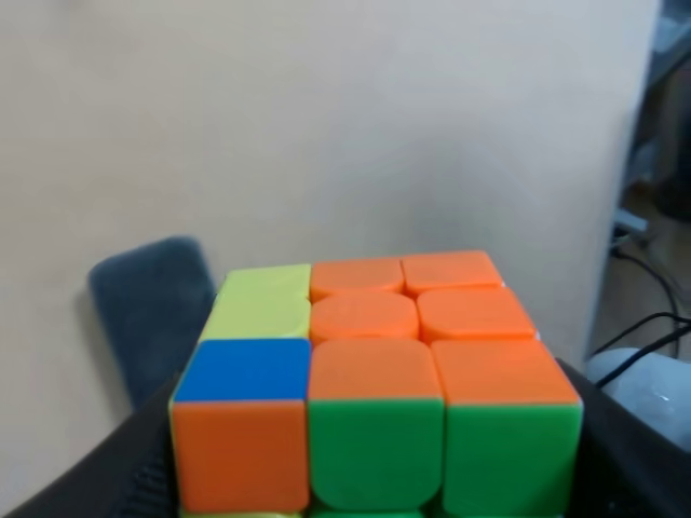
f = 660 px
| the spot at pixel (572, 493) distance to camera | 9 cm |
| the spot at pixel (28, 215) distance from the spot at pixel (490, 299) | 30 cm |
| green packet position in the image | No green packet visible |
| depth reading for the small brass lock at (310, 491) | Not in the image |
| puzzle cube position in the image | (373, 390) |
